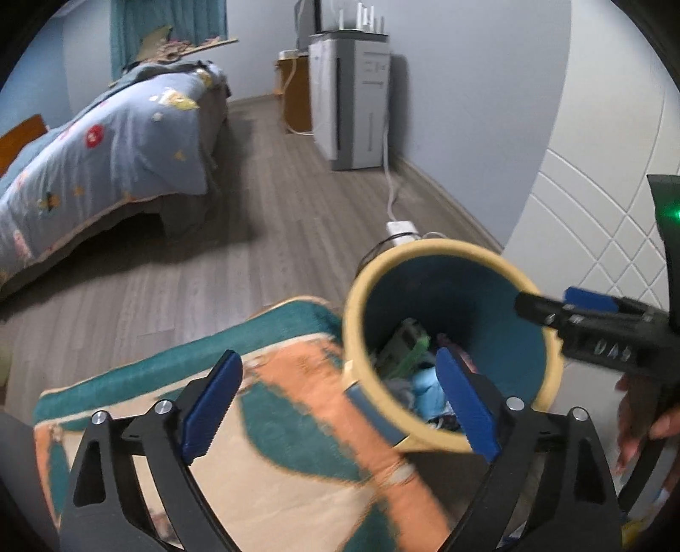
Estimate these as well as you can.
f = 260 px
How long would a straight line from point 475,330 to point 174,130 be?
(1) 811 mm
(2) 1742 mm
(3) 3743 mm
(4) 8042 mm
1
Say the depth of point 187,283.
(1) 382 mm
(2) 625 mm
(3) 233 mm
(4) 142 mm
2
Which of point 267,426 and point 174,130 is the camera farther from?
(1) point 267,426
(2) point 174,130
2
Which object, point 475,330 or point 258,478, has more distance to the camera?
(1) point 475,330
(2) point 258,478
1
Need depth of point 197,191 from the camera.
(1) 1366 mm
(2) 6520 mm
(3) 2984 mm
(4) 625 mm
4
